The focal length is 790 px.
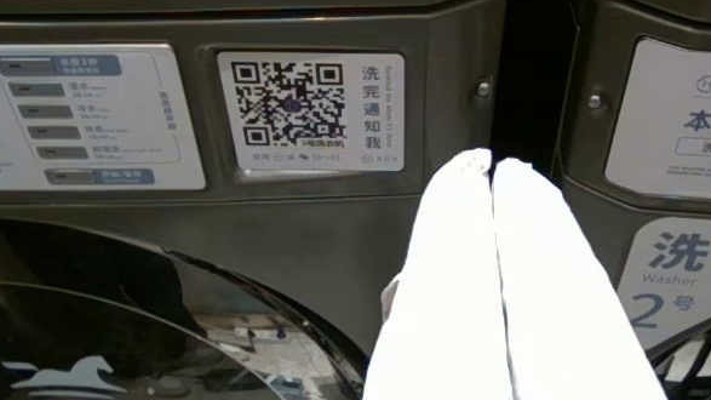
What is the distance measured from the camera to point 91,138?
1.518 ft

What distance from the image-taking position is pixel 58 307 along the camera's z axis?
0.61m

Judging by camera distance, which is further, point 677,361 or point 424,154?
point 677,361

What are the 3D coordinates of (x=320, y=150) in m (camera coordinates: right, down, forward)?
(-0.019, -0.029, 0.477)

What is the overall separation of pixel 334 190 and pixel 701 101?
219 millimetres

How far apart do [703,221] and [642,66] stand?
0.13m

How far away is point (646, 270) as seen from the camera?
530 millimetres

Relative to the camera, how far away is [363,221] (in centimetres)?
51.8

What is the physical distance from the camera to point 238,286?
1.853 ft

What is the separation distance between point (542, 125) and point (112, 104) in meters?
0.26

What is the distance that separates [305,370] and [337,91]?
0.897ft

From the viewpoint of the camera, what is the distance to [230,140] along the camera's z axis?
1.547ft

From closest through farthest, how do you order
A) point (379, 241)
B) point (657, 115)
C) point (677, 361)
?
point (657, 115)
point (379, 241)
point (677, 361)

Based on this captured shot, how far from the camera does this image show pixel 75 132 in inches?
18.11

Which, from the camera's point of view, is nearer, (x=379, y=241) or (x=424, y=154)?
(x=424, y=154)

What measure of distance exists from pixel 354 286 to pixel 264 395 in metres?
0.16

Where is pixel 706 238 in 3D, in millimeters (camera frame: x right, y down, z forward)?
(229, 24, 499)

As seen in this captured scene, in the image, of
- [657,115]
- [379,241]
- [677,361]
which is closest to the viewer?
[657,115]

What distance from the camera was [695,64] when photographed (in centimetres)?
40.9

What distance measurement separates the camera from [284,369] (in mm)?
630

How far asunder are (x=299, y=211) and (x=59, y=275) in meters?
0.18

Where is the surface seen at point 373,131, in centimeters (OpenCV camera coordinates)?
(1.2, -4.0, 46.6)
